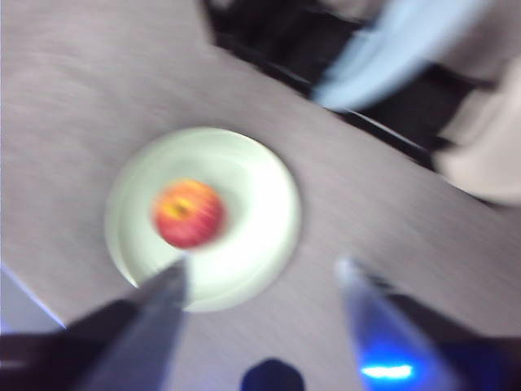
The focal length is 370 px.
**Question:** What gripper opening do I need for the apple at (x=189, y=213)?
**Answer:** 7 cm

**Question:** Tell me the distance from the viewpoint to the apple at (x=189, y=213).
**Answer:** 35 cm

